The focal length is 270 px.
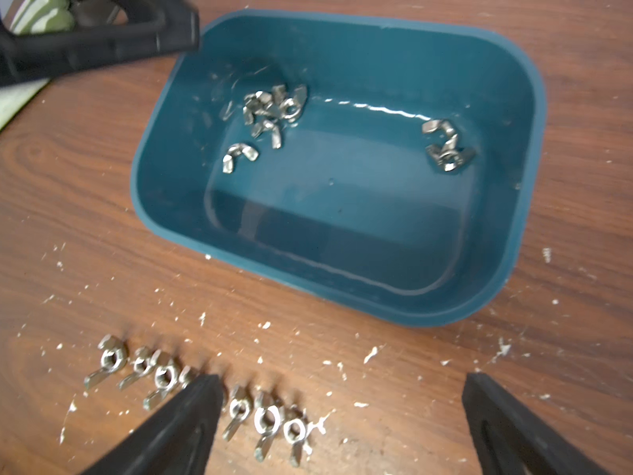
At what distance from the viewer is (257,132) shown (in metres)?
0.253

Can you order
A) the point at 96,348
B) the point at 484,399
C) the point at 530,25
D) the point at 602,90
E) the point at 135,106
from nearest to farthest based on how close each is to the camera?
the point at 484,399, the point at 602,90, the point at 530,25, the point at 96,348, the point at 135,106

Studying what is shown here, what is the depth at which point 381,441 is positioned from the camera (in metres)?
0.177

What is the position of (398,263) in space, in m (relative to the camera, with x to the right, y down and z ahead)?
(0.063, 0.018, 0.198)

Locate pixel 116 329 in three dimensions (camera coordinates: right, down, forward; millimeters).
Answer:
(-182, 78, 254)

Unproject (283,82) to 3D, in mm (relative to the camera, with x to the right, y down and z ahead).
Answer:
(-28, -127, 237)

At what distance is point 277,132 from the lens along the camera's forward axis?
0.813 feet

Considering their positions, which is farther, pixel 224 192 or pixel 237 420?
pixel 224 192

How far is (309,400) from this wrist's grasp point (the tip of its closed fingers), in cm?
11.8

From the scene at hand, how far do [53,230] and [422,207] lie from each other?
1.253 ft

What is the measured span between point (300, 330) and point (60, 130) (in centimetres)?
38.2

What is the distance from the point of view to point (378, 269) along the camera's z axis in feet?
0.658

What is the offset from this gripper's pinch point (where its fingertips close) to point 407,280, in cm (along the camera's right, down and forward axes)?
(6.2, -2.1, 9.8)

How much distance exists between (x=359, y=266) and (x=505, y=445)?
0.457ft

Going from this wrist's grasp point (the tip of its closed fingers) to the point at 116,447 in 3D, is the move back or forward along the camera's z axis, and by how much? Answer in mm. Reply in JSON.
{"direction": "back", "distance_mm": 24}

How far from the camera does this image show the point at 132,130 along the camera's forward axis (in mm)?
312

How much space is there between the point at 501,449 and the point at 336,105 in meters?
0.235

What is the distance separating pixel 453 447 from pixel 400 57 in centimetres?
24.3

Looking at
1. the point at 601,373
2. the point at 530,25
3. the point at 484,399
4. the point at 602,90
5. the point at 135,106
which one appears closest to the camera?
the point at 484,399

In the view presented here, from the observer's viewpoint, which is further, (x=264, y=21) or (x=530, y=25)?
(x=530, y=25)

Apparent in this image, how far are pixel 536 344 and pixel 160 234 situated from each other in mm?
256

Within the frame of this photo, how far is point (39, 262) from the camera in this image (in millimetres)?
297

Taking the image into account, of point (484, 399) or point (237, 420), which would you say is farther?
point (237, 420)

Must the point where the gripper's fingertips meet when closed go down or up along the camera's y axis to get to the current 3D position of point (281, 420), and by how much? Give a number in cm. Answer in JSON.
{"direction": "down", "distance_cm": 7.1}

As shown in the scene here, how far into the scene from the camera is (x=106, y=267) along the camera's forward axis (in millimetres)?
274

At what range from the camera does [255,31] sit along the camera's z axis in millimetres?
205

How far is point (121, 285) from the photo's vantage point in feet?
0.866
